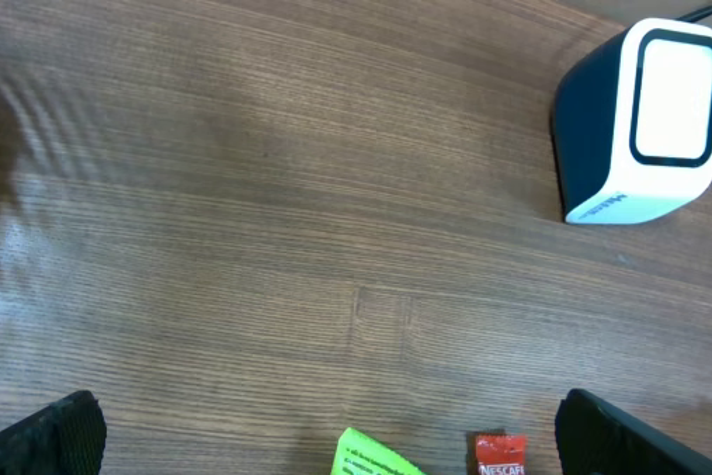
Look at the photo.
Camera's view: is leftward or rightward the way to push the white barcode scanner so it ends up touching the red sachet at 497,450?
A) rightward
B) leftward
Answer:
B
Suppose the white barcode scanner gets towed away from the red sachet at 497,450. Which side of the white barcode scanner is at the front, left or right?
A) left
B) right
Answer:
B
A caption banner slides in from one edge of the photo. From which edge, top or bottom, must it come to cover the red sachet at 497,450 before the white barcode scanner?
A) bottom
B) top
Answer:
A
